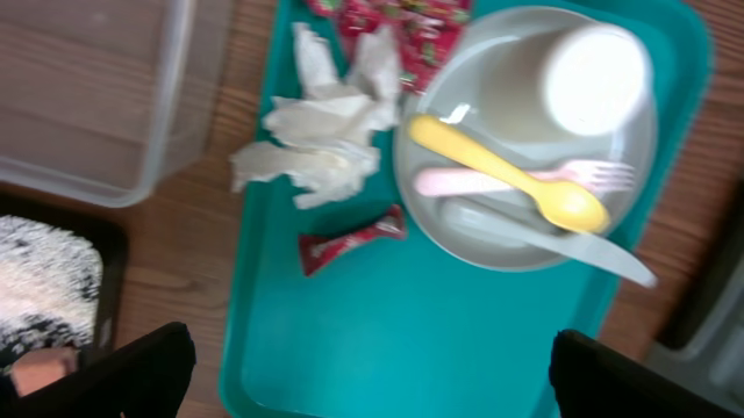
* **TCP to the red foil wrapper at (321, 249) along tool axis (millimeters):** 168
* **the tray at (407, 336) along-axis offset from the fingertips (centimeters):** 18
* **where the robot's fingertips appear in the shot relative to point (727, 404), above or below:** above
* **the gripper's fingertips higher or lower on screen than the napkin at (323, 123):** lower
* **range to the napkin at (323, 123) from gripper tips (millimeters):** 166
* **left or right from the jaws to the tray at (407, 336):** right
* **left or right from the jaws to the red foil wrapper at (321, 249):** left
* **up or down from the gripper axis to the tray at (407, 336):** down
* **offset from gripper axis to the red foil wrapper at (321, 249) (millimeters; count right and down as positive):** (-38, 77)
